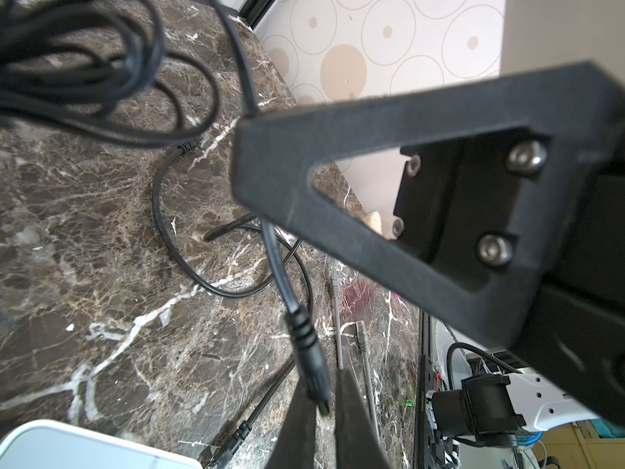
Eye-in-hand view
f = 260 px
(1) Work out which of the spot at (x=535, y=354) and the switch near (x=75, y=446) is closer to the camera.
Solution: The closer one is the spot at (x=535, y=354).
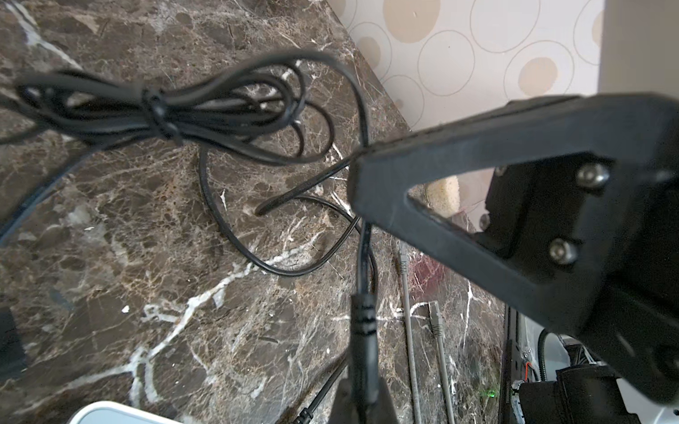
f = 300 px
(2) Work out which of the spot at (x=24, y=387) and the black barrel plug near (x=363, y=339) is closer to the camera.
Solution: The closer one is the black barrel plug near (x=363, y=339).
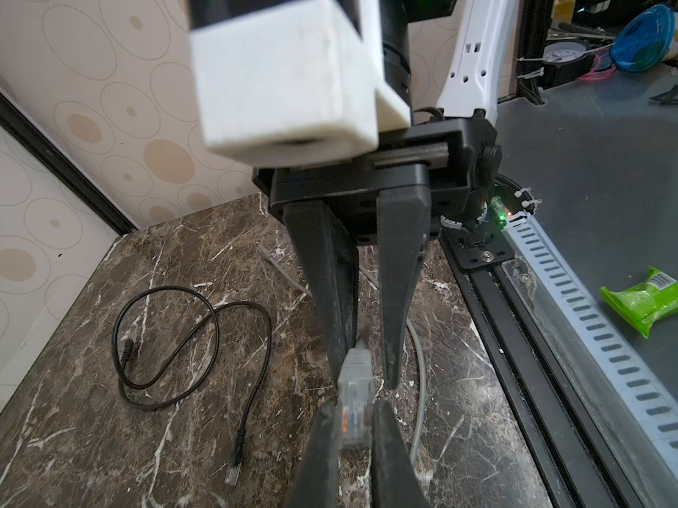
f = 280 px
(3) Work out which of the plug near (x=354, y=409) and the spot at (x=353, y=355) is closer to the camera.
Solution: The closer one is the plug near (x=354, y=409).
